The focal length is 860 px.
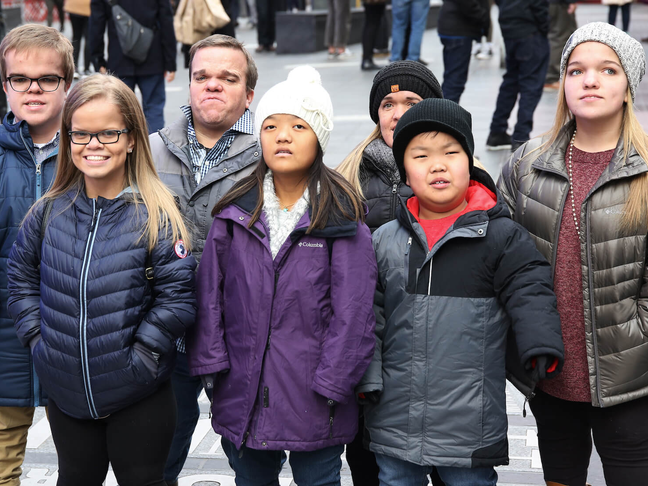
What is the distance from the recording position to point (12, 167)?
3013 mm

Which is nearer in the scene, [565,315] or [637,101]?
[565,315]

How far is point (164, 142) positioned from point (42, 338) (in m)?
0.94

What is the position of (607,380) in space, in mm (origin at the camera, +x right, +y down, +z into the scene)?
(873, 424, 2648)

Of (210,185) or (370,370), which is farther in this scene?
(210,185)

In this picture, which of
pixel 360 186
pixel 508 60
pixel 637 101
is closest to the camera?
pixel 360 186

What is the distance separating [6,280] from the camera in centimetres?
300

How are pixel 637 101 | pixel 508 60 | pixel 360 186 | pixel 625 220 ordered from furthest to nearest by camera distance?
pixel 637 101 → pixel 508 60 → pixel 360 186 → pixel 625 220

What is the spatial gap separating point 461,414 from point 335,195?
76cm

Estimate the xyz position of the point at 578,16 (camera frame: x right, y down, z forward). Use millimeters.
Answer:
(6456, -5751, 21827)

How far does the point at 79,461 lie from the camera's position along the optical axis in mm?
2721

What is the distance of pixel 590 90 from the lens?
2.65 metres

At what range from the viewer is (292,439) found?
8.56 feet

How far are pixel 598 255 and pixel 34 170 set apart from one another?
1.93 meters

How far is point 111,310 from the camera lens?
263 cm

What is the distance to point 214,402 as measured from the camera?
2734mm

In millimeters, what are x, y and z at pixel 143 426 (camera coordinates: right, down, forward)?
(-570, 579, 2724)

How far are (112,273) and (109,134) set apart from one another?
461mm

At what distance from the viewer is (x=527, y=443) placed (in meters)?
3.79

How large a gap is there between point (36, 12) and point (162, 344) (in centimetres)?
2213

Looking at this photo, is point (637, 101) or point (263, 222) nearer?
point (263, 222)

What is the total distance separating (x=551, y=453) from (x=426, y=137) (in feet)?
3.81

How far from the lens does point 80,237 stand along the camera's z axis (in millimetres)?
2699
